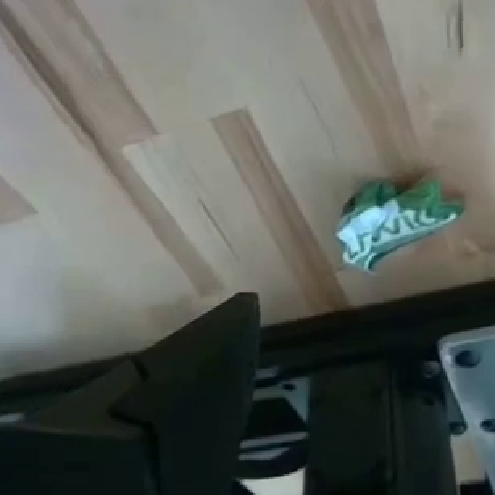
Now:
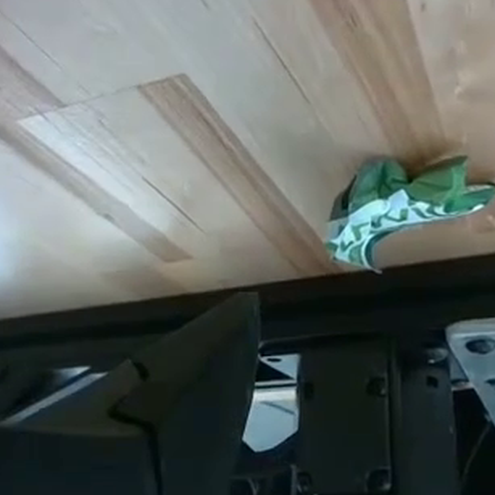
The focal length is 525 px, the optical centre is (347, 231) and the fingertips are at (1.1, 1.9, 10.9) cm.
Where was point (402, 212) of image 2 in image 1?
[395, 222]
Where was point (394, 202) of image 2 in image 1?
[388, 210]
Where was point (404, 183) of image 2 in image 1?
[395, 195]
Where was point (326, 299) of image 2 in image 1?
[333, 328]
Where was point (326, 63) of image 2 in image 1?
[339, 99]
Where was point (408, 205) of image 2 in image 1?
[399, 214]
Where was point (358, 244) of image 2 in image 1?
[362, 256]
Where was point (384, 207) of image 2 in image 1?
[381, 214]
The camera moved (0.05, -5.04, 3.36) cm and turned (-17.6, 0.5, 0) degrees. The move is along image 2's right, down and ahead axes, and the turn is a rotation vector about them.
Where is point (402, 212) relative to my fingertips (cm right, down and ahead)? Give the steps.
Match in image 1: (395, 222)
Lens distortion: small
With the camera's turn undone = (395, 222) rotated by (17.6, -0.5, 0) degrees = (393, 55)
Parallax in y = 55 - 212 = -157 px
Pixels from centre = 55 - 231 = -176 px
Depth = (focal length * move down - pixels from centre * move ahead) / parallax = (525 * (-5.04) - (-176) * 3.36) / (-157) = (-2646 - (-591.36)) / (-157) = -2054.64 / (-157) = 13.1 cm
Right of the camera = (x - centre x) * depth / focal length = (402 - 347) * 13.1 / 525 = 1.4 cm
Down from the camera = (y - centre y) * depth / focal length = (212 - 231) * 13.1 / 525 = -0.5 cm
From the fingertips = (right, down, depth) - fingertips = (1.4, -0.5, 13.1) - (1.1, 1.9, 10.9) = (0.3, -2.4, 2.2) cm
Would the fingertips close on that exact spot? no
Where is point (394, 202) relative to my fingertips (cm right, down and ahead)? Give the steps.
Match in image 1: (388, 210)
Lens distortion: small
With the camera's turn undone = (388, 210) rotated by (17.6, -0.5, 0) degrees = (386, 41)
Parallax in y = 41 - 202 = -161 px
Pixels from centre = 41 - 231 = -190 px
Depth = (focal length * move down - pixels from centre * move ahead) / parallax = (525 * (-5.04) - (-190) * 3.36) / (-161) = (-2646 - (-638.4)) / (-161) = -2007.6 / (-161) = 12.5 cm
Right of the camera = (x - centre x) * depth / focal length = (394 - 347) * 12.5 / 525 = 1.1 cm
Down from the camera = (y - centre y) * depth / focal length = (202 - 231) * 12.5 / 525 = -0.7 cm
From the fingertips = (right, down, depth) - fingertips = (1.1, -0.7, 12.5) - (1.1, 1.9, 10.9) = (0.0, -2.6, 1.6) cm
Would the fingertips close on that exact spot? no
